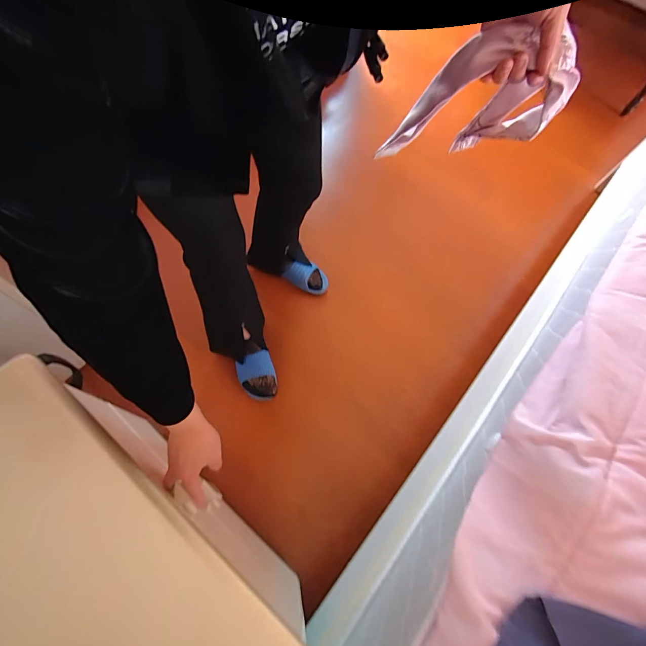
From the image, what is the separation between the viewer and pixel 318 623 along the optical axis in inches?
23.96

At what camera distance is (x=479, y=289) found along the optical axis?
4.620ft

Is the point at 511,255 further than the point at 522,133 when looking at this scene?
Yes

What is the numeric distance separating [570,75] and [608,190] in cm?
100.5

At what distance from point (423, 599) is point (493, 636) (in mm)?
109

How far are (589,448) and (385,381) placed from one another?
2.176ft

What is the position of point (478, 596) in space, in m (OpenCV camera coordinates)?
(0.171, 0.301, 0.381)

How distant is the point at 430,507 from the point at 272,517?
389 mm

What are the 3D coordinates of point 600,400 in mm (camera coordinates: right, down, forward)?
(386, 108, 482)

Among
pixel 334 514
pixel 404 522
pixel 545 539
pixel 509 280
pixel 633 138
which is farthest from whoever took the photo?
pixel 633 138

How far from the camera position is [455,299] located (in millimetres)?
1430

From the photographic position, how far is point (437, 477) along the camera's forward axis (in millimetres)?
679

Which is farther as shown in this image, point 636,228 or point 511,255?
point 511,255

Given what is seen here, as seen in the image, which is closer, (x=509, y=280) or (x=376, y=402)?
(x=376, y=402)

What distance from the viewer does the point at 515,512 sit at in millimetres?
437

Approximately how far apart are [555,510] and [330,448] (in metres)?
0.592

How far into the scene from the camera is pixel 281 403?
99.8cm

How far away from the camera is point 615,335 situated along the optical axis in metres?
0.545

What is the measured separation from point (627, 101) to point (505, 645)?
7.433 ft

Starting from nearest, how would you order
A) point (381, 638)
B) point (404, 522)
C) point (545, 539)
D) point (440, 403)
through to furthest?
1. point (545, 539)
2. point (381, 638)
3. point (404, 522)
4. point (440, 403)

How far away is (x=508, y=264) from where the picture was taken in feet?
4.670

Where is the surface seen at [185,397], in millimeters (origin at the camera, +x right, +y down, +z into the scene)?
(-171, 93, 430)

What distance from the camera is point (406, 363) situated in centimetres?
119.2
